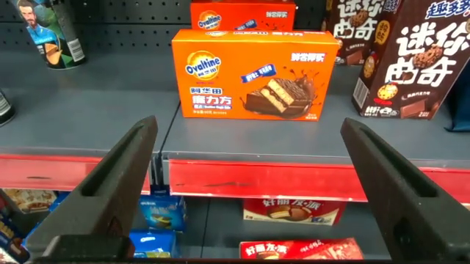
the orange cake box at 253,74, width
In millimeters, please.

98 millimeters

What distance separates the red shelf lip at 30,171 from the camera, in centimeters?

26.5 centimeters

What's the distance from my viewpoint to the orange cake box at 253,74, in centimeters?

25.7 centimeters

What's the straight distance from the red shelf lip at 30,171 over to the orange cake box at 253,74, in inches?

10.6 inches

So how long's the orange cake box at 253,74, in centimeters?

16.6 centimeters

